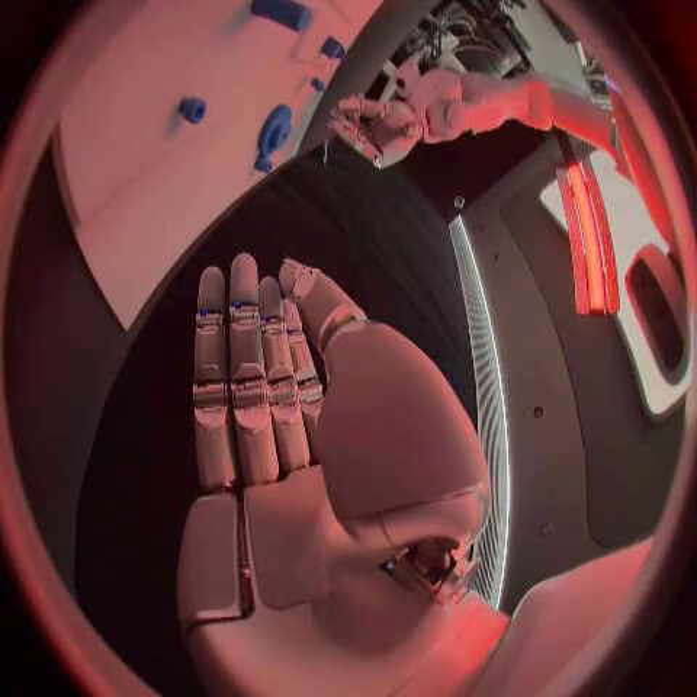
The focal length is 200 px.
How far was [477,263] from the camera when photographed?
1843 millimetres

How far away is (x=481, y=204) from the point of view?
183.3 centimetres

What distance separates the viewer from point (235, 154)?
0.492ft

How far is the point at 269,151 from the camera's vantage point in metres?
0.191

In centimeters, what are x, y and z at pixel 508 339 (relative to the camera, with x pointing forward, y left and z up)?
(138.8, -148.2, 6.6)

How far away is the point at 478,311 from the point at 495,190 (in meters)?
1.331

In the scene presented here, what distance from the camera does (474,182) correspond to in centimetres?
177.1

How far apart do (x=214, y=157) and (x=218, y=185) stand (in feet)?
0.120

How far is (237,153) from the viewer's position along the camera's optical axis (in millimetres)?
150

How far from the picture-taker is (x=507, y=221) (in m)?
1.497

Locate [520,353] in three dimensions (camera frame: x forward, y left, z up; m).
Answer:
(1.259, -1.498, -0.037)

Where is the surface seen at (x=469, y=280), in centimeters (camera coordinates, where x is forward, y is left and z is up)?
(183.3, -137.4, 59.1)

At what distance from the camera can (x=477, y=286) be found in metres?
1.779

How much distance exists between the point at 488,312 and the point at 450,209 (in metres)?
1.263

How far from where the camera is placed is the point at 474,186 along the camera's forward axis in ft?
5.932
